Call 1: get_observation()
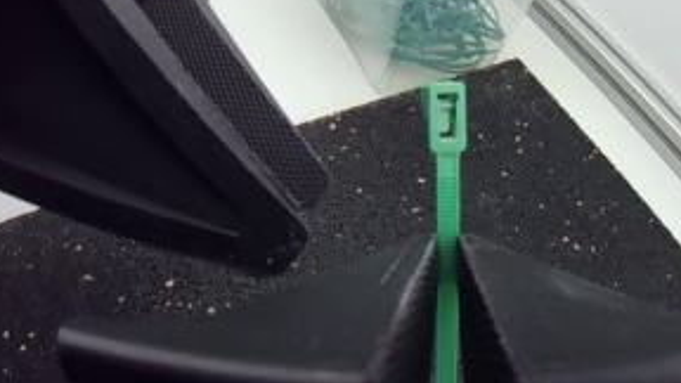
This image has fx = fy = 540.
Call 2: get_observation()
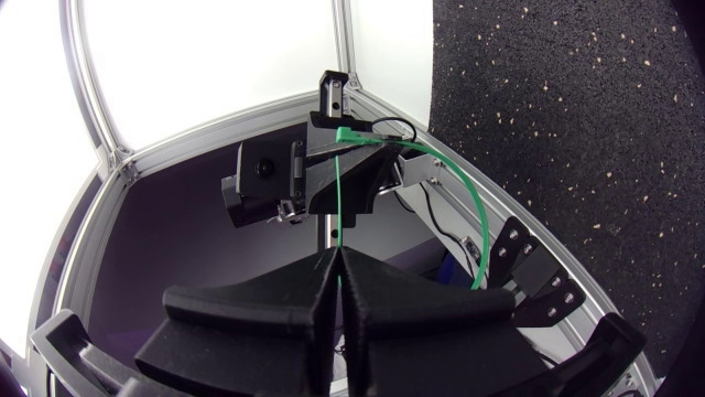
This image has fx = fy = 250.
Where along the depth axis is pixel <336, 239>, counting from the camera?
I'd say 18.8 cm.
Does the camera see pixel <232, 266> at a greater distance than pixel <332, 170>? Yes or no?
Yes
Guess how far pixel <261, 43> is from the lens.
57.4 cm.
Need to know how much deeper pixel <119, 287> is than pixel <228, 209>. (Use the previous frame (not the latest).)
Something like 28.3 cm.
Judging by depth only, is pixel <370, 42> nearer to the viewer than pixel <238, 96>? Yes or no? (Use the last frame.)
Yes
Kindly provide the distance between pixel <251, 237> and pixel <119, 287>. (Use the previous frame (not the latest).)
I get 32.4 cm.
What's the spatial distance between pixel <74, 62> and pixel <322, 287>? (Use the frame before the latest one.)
About 4.7 cm.
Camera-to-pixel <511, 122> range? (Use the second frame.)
Estimated at 25.6 cm.
